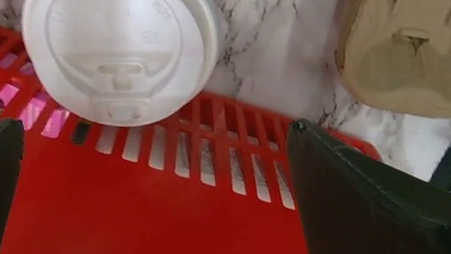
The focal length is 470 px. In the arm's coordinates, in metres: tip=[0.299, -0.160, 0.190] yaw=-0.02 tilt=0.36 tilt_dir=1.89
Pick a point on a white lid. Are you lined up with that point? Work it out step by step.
White lid: at (121, 33)
Where the gripper would land: (176, 43)
Offset right in the picture: about -0.024 m
Offset up in the picture: about 0.003 m
Picture right, in the arm's axes = (cos(yaw), sin(yaw)) = (cos(-0.02), sin(-0.02)) = (1.000, -0.020)
Picture up, in the arm's axes = (-sin(yaw), cos(yaw)) = (0.020, 1.000)
Move = offset right * picture right + offset up * picture up = -0.024 * (1.000, -0.020) + 0.003 * (0.020, 1.000) = (-0.024, 0.003) m
New position = tip + move = (0.299, -0.160) + (-0.024, 0.003) = (0.275, -0.157) m
Length of the move = sqrt((-0.024)^2 + 0.003^2) = 0.024 m
Lined up (within 0.02 m)? 0.024 >= 0.02, so no
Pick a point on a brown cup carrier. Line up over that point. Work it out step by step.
Brown cup carrier: at (448, 25)
Where the gripper would land: (176, 43)
Offset right in the picture: about 0.156 m
Offset up in the picture: about -0.030 m (measured parallel to the ground, though from here the point appears above the landing spot)
Picture right, in the arm's axes = (cos(yaw), sin(yaw)) = (cos(-0.02), sin(-0.02)) = (1.000, -0.020)
Picture up, in the arm's axes = (-sin(yaw), cos(yaw)) = (0.020, 1.000)
Move = offset right * picture right + offset up * picture up = 0.156 * (1.000, -0.020) + (-0.030) * (0.020, 1.000) = (0.155, -0.033) m
New position = tip + move = (0.299, -0.160) + (0.155, -0.033) = (0.454, -0.193) m
Length of the move = sqrt(0.155^2 + (-0.033)^2) = 0.158 m
Already lined up (within 0.02 m)? 0.158 >= 0.02, so no
